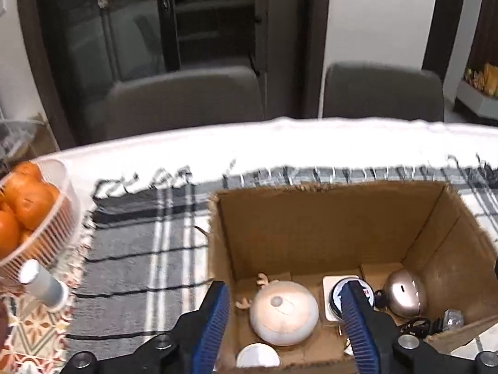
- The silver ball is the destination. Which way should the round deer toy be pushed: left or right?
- Right
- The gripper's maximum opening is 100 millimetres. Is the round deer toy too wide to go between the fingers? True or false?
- False
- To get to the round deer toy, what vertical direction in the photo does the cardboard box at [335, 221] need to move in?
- Down
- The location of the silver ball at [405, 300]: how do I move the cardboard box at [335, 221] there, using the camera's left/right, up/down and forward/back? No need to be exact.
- Right 85 millimetres, down 89 millimetres and forward 13 millimetres
